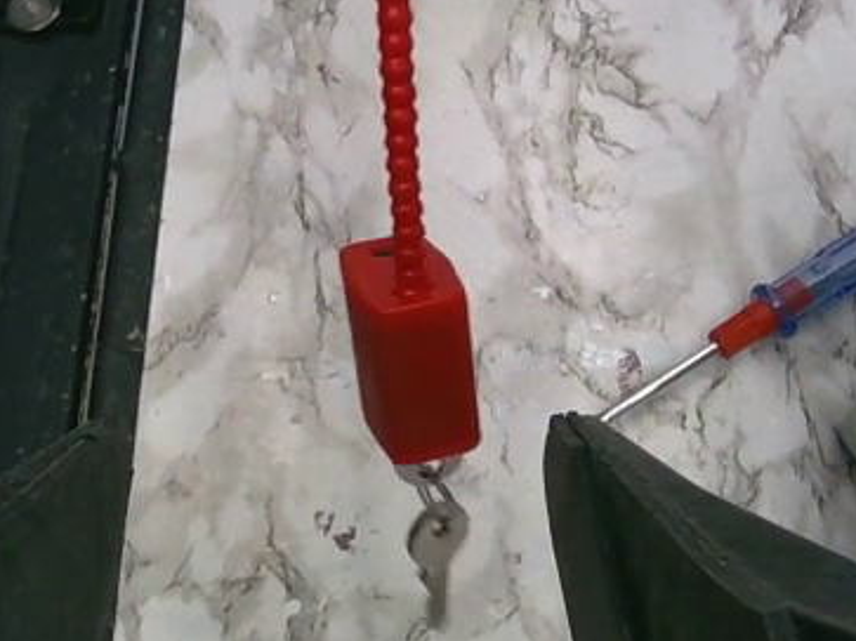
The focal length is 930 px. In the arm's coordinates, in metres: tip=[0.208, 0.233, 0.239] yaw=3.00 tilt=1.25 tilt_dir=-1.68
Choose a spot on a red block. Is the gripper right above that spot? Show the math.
Red block: at (413, 354)
Where the gripper would land: (433, 586)
Error right in the picture ≈ 0.012 m, ignoring height (the point only appears left of the landing spot because of the viewpoint)
Error up in the picture ≈ 0.014 m
Picture right, in the arm's axes = (cos(yaw), sin(yaw)) = (cos(3.00), sin(3.00)) = (-0.990, 0.141)
Picture up, in the arm's axes = (-sin(yaw), cos(yaw)) = (-0.141, -0.990)
Move = error right × picture right + error up × picture up = 0.012 × (-0.990, 0.141) + 0.014 × (-0.141, -0.990) = (-0.014, -0.012) m
Goal = tip + move = (0.208, 0.233) + (-0.014, -0.012) = (0.194, 0.221) m
Distance to move = √((-0.014)² + (-0.012)²) = 0.018 m
Lined up (within 0.02 m)? 0.018 < 0.02, so yes
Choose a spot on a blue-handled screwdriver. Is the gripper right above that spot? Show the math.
Blue-handled screwdriver: at (845, 267)
Where the gripper would land: (433, 586)
Error right in the picture ≈ 0.168 m
Error up in the picture ≈ 0.115 m
Picture right, in the arm's axes = (cos(yaw), sin(yaw)) = (cos(3.00), sin(3.00)) = (-0.990, 0.141)
Picture up, in the arm's axes = (-sin(yaw), cos(yaw)) = (-0.141, -0.990)
Move = error right × picture right + error up × picture up = 0.168 × (-0.990, 0.141) + 0.115 × (-0.141, -0.990) = (-0.183, -0.090) m
Goal = tip + move = (0.208, 0.233) + (-0.183, -0.090) = (0.025, 0.143) m
Distance to move = √((-0.183)² + (-0.090)²) = 0.204 m
Lined up (within 0.02 m)? 0.204 ≥ 0.02, so no
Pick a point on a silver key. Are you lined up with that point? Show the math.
Silver key: at (442, 526)
Where the gripper would land: (433, 586)
Error right in the picture ≈ 0.005 m
Error up in the picture ≈ 0.023 m
Picture right, in the arm's axes = (cos(yaw), sin(yaw)) = (cos(3.00), sin(3.00)) = (-0.990, 0.141)
Picture up, in the arm's axes = (-sin(yaw), cos(yaw)) = (-0.141, -0.990)
Move = error right × picture right + error up × picture up = 0.005 × (-0.990, 0.141) + 0.023 × (-0.141, -0.990) = (-0.008, -0.022) m
Goal = tip + move = (0.208, 0.233) + (-0.008, -0.022) = (0.200, 0.211) m
Distance to move = √((-0.008)² + (-0.022)²) = 0.023 m
Lined up (within 0.02 m)? 0.023 ≥ 0.02, so no
